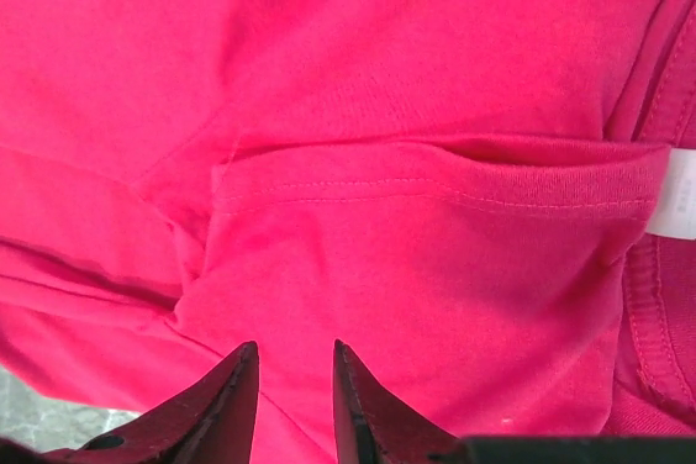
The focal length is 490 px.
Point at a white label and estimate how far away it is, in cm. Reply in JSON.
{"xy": [673, 221], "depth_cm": 14.3}
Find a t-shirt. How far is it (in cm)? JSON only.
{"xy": [154, 184], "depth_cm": 20.0}
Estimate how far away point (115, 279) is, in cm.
23.2
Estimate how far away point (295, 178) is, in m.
0.18
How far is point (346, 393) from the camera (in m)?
0.10
